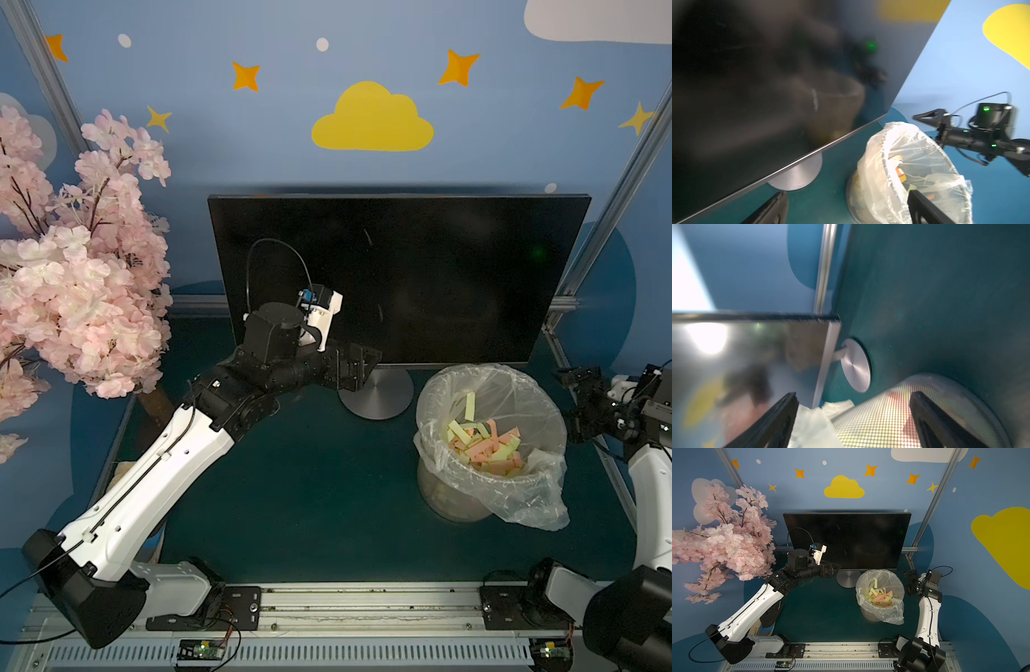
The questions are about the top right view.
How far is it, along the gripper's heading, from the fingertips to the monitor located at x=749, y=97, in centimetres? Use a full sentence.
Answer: The axial distance from the jaws to the monitor located at x=749, y=97 is 4.6 centimetres.
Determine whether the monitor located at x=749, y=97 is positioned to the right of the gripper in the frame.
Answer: Nope
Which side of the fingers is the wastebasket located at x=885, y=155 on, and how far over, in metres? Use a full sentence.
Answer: The left/right gap between the gripper fingers and the wastebasket located at x=885, y=155 measures 0.070 metres right.
